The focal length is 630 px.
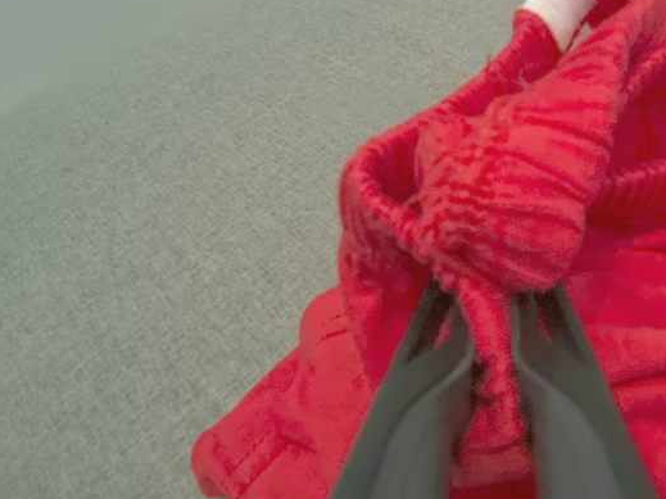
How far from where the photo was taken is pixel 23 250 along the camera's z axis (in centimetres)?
28.5

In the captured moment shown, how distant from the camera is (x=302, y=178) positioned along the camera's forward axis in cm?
24.8

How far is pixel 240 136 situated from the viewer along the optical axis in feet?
0.936

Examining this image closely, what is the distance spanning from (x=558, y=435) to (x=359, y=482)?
0.021 meters

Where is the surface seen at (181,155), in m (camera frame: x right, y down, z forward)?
(-0.064, -0.041, 0.292)

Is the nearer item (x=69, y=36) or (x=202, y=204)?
(x=202, y=204)

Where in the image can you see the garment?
[521,191]

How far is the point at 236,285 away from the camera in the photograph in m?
0.222

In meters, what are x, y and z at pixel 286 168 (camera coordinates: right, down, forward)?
(-0.017, -0.032, 0.256)

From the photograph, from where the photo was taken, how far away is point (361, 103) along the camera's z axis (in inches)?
10.65

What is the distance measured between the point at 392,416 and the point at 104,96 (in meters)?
0.335

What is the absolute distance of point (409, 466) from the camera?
2.66 inches

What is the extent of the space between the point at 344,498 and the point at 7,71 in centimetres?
80.9

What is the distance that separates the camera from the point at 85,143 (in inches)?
13.14

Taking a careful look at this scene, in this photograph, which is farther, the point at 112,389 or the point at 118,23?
the point at 118,23

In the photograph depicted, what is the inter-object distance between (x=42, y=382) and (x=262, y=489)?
0.104 metres

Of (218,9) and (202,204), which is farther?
(218,9)

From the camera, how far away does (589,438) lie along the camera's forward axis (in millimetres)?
64
